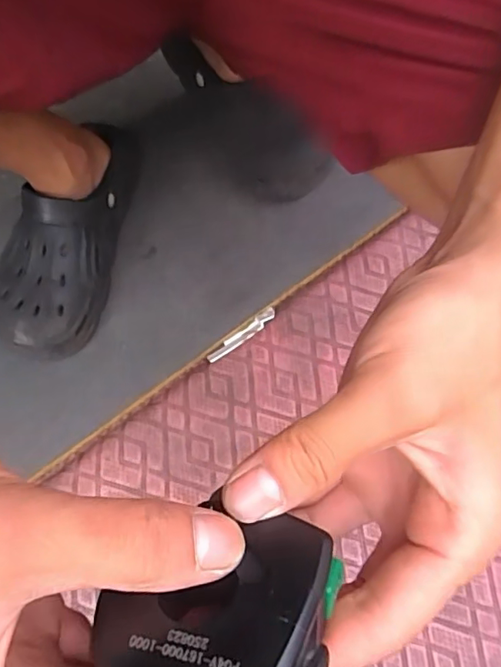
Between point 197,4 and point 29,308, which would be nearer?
point 197,4

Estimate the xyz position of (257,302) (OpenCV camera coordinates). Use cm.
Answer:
(0.8, -3.4, 59.2)

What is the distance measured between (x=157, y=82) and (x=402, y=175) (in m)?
0.416

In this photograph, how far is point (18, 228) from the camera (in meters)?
0.571

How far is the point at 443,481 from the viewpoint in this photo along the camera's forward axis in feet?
0.545

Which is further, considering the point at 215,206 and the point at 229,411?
the point at 215,206

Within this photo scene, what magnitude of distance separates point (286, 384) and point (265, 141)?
0.916ft

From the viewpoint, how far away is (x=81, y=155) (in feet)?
1.761

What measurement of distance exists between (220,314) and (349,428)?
1.362 feet

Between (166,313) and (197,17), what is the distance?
0.286m

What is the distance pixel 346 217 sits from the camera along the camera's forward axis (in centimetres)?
61.3

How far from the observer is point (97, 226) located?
1.858 ft

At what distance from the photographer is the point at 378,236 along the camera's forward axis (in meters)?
0.607

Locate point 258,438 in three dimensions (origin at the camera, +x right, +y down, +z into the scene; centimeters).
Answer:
(0.8, 10.6, 54.2)

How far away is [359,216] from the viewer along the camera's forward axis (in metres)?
0.610

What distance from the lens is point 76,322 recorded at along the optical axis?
21.85 inches

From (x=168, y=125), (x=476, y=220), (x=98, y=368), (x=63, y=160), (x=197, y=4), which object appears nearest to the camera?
(x=476, y=220)

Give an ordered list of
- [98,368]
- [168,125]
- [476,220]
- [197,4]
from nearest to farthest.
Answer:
1. [476,220]
2. [197,4]
3. [98,368]
4. [168,125]

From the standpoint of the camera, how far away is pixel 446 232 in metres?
0.229

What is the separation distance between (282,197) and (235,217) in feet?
0.191

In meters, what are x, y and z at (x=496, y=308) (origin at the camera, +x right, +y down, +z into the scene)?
(0.080, -0.008, 0.175)

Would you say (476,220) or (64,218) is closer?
(476,220)

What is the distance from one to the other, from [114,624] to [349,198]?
54.7 centimetres
